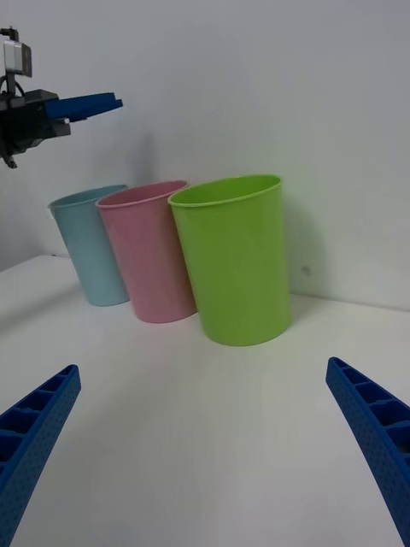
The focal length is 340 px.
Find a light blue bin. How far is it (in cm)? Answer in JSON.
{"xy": [79, 220], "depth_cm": 62.4}
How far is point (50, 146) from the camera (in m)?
0.882
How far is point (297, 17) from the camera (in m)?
0.421
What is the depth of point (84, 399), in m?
0.460
